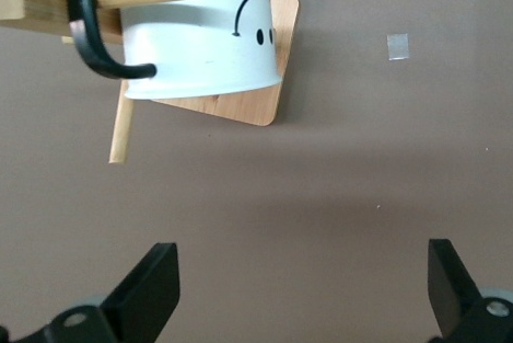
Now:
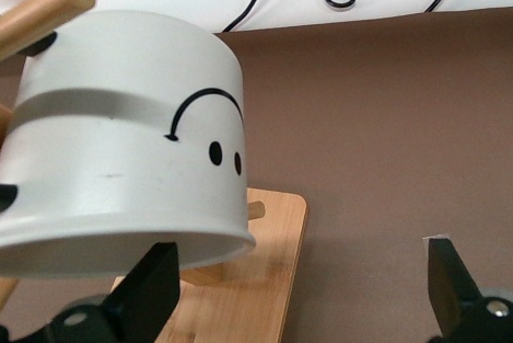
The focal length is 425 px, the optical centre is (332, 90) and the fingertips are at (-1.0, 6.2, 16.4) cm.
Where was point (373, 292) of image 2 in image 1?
[346, 70]
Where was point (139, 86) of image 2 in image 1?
[211, 2]
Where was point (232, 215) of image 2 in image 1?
[271, 70]
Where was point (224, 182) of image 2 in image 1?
[266, 53]
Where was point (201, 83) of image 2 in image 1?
out of view
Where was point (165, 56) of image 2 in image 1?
out of view
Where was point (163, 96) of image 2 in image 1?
[227, 7]
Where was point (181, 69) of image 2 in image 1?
out of view
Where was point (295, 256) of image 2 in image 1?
[290, 43]
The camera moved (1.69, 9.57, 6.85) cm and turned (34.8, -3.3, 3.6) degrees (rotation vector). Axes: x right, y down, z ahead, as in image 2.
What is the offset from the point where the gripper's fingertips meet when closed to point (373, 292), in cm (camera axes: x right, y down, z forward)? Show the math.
In image 1: (346, 70)
Lens distortion: small
With the camera's turn undone = (346, 70) rotated by (-34.8, 3.3, -3.6) degrees = (384, 355)
Parallax in y = 355 - 292 = 63 px
Pixels from centre = 355 - 90 = 265 px
Depth = (focal length · move down - pixels from centre · move ahead) / parallax = (425 · 9.57 - 265 · 6.85) / 63 = (4067.25 - 1815.25) / 63 = 2252 / 63 = 35.7 cm
Right of the camera = (x - centre x) · depth / focal length = (373 - 332) · 35.7 / 425 = 3.4 cm
Down from the camera = (y - centre y) · depth / focal length = (292 - 90) · 35.7 / 425 = 17.0 cm
From the fingertips = (right, down, depth) - fingertips = (3.4, 17.0, 35.7) - (-1.0, 6.2, 16.4) = (4.4, 10.8, 19.3) cm
If I closed now, would that point be between the fingertips? no
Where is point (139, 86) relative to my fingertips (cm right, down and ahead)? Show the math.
In image 1: (211, 2)
Lens distortion: small
With the camera's turn undone = (211, 2) rotated by (-34.8, 3.3, -3.6) degrees = (233, 278)
Parallax in y = 278 - 86 = 192 px
Pixels from centre = 278 - 90 = 188 px
Depth = (focal length · move down - pixels from centre · move ahead) / parallax = (425 · 9.57 - 188 · 6.85) / 192 = (4067.25 - 1287.8) / 192 = 2779.45 / 192 = 14.5 cm
Right of the camera = (x - centre x) · depth / focal length = (139 - 332) · 14.5 / 425 = -6.6 cm
Down from the camera = (y - centre y) · depth / focal length = (86 - 90) · 14.5 / 425 = -0.1 cm
From the fingertips = (right, down, depth) - fingertips = (-6.6, -0.1, 14.5) - (-1.0, 6.2, 16.4) = (-5.6, -6.3, -1.9) cm
If I closed now, would that point be between the fingertips? no
